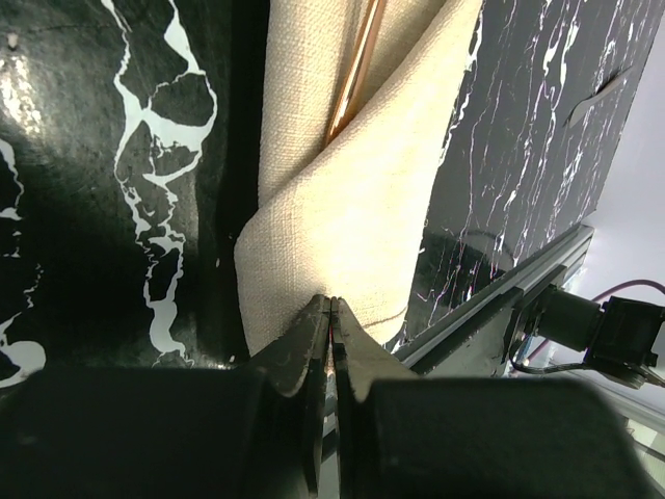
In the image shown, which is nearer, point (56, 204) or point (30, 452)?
point (30, 452)

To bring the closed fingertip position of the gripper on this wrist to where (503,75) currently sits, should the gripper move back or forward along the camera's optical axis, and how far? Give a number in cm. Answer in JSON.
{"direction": "forward", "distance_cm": 8.8}

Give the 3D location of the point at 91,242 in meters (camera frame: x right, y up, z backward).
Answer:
(-0.058, 0.003, -0.096)

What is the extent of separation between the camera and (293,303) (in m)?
0.13

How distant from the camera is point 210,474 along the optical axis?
0.03m

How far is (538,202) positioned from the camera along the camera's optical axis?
0.38 meters

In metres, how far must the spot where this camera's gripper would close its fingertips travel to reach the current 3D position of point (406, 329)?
0.11

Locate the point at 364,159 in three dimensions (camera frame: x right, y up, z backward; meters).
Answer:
(0.009, 0.029, -0.125)

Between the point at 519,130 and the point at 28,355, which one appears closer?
the point at 28,355

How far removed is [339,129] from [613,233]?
30.28 inches

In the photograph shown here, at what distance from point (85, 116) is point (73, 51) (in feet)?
0.04

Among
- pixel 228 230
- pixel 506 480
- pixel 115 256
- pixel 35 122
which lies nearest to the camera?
pixel 506 480

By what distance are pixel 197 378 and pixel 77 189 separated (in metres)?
0.08

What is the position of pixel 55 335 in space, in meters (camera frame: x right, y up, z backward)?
(-0.067, -0.020, -0.097)

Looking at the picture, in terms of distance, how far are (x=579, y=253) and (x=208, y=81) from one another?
28.64 inches

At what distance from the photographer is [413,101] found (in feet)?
0.42

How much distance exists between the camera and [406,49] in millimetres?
125

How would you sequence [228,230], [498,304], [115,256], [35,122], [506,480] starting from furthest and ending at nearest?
[498,304], [228,230], [115,256], [35,122], [506,480]

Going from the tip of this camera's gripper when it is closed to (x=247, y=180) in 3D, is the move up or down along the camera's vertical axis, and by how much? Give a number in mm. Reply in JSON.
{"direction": "up", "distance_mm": 42}

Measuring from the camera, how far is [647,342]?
0.41m

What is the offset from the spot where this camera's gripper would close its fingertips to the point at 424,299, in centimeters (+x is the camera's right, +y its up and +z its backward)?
(5.9, -1.0, -10.5)

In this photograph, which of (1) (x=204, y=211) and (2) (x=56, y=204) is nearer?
(2) (x=56, y=204)

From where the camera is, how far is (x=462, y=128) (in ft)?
0.72

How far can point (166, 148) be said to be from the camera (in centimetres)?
10.3

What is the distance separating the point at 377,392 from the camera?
3.5 centimetres

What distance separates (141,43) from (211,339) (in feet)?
0.29

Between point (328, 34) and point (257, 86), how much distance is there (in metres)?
0.03
